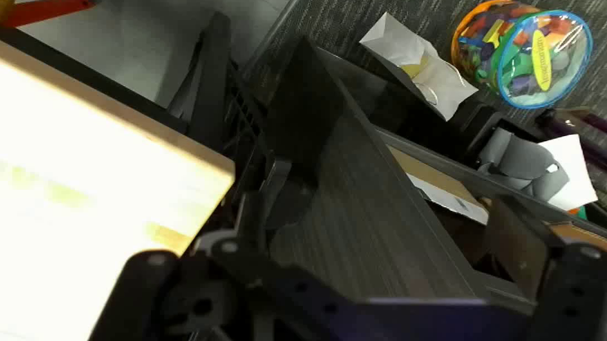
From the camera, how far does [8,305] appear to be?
0.522m

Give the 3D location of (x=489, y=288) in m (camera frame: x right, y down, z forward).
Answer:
(0.202, 0.128, 0.444)

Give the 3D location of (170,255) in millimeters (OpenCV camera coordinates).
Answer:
(-36, 23, 111)

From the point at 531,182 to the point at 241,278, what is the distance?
1105 millimetres

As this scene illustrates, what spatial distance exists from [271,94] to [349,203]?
904mm

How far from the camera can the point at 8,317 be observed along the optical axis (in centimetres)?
53.2

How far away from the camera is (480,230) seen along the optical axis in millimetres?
721

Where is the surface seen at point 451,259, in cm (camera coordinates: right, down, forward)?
(16.4, 9.9, 45.5)

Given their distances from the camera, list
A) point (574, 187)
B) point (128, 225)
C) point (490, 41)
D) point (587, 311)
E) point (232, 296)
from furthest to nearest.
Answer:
1. point (490, 41)
2. point (574, 187)
3. point (128, 225)
4. point (232, 296)
5. point (587, 311)

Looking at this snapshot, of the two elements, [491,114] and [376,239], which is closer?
[376,239]

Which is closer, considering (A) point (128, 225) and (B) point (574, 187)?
(A) point (128, 225)

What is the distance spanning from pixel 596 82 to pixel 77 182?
6.508 feet

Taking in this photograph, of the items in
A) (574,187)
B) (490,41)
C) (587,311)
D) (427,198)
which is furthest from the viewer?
(490,41)

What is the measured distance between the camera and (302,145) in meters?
1.023

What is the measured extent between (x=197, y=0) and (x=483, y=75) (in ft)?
3.188

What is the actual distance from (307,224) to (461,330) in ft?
2.462

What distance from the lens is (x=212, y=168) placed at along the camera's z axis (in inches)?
18.42

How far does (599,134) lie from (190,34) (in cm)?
176.3

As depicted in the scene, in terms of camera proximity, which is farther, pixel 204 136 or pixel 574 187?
pixel 574 187

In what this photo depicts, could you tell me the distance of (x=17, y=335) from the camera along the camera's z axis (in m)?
0.552

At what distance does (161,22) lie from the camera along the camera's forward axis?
1374mm

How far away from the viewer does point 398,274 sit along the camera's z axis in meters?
0.529

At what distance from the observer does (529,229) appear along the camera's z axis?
132 mm
